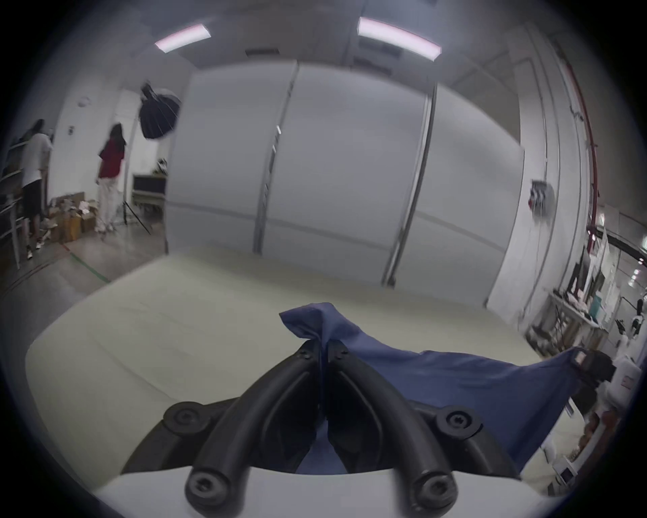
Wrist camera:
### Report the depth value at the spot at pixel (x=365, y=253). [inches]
~53.5 in

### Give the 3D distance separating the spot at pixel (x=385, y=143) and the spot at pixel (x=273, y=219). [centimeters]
~94.3 cm

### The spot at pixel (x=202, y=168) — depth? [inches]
~45.9 in

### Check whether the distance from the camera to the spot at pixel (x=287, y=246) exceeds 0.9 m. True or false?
True

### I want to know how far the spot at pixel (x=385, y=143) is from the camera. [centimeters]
~110.7 cm

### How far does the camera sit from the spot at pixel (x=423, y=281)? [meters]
~1.400 m

